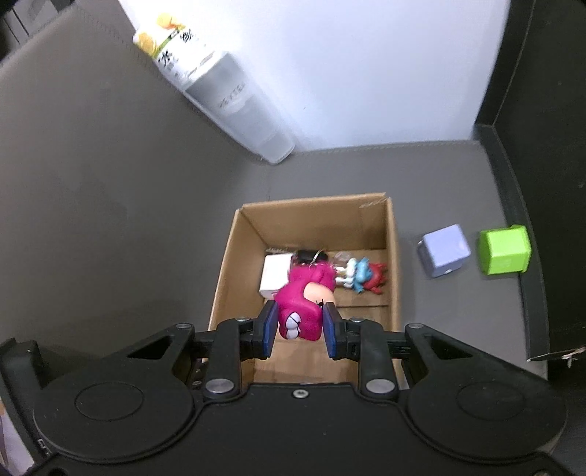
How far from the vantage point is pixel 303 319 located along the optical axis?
5.04 inches

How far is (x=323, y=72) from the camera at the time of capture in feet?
0.960

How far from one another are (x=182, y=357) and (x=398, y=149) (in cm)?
36.8

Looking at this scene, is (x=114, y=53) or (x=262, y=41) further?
(x=262, y=41)

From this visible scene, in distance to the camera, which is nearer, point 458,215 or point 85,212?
point 85,212

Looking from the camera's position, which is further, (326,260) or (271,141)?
(271,141)

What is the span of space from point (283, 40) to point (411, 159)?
0.226m

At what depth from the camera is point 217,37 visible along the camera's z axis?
0.792ft

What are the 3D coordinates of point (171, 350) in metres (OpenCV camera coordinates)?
(-0.038, 0.031, 0.069)

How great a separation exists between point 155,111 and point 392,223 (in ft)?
0.852

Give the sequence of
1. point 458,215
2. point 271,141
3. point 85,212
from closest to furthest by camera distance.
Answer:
point 85,212 → point 458,215 → point 271,141

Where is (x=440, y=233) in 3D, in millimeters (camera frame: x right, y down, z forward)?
(140, -11, 247)

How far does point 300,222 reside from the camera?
10.57 inches

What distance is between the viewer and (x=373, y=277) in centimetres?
26.5

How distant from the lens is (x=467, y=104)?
297 mm

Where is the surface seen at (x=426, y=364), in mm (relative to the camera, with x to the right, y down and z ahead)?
(34, 32, 62)

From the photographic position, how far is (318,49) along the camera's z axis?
262 mm

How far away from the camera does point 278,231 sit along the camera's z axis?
11.27 inches

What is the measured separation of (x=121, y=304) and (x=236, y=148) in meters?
0.246

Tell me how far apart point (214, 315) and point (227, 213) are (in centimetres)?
15.8

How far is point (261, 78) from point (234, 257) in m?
0.233

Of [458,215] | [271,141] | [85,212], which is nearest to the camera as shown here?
[85,212]

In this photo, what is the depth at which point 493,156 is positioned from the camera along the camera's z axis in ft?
0.965
